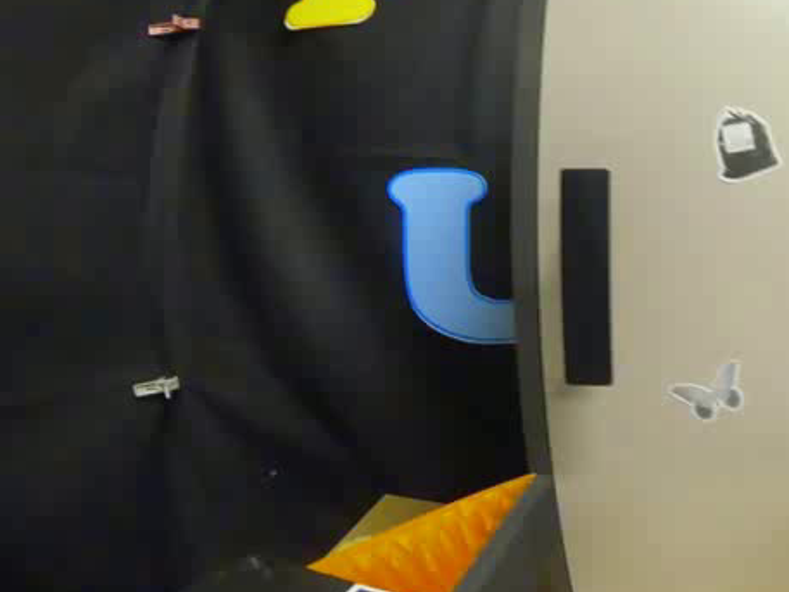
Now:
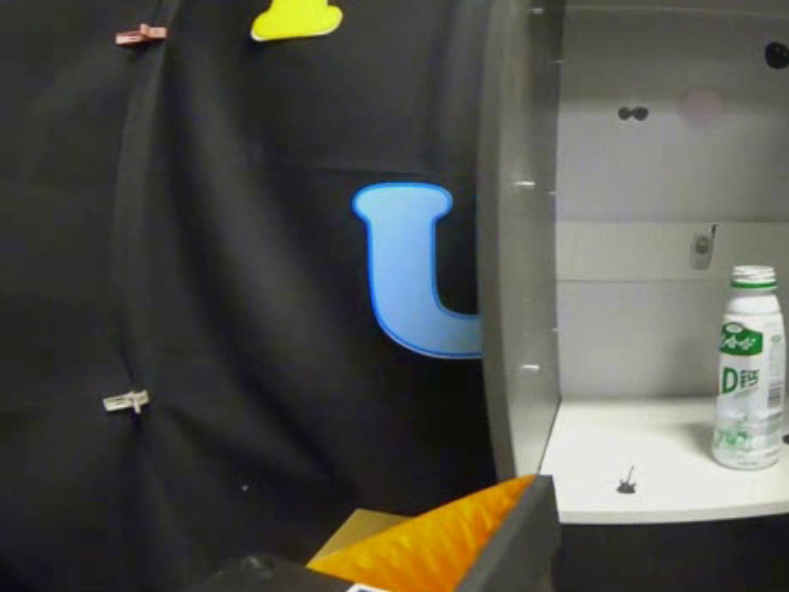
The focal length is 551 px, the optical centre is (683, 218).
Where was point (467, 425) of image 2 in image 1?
[501, 412]
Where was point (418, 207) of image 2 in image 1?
[453, 193]
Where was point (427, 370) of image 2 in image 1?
[463, 355]
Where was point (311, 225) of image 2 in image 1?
[347, 211]
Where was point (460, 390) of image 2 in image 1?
[496, 377]
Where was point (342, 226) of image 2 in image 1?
[378, 212]
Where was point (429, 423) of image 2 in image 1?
[463, 410]
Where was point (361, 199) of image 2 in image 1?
[396, 185]
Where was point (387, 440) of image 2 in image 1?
[426, 412]
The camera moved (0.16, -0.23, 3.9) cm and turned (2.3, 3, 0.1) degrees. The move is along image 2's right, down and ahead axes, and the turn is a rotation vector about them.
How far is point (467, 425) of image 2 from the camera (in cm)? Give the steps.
In image 1: (501, 412)
Lens distortion: too large to triangulate
Estimated depth ≈ 74.5 cm
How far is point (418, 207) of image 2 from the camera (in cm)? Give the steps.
In image 1: (453, 193)
Lens distortion: too large to triangulate
Estimated depth ≈ 75.9 cm
